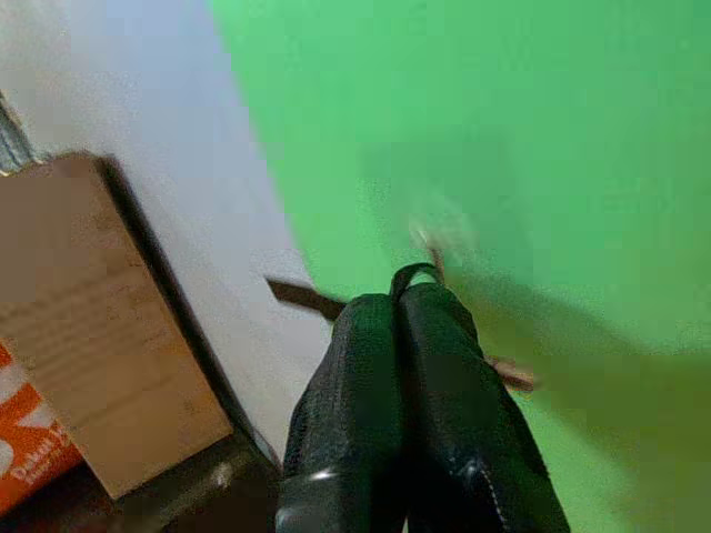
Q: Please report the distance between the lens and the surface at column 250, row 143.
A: 19.8 centimetres
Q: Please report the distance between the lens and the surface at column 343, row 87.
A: 12.3 centimetres
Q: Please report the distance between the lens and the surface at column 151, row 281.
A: 53.2 centimetres
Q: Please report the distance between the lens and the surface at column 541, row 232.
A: 9.2 centimetres
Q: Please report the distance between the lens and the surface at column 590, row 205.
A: 8.1 centimetres
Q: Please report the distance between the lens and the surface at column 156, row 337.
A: 54.2 centimetres
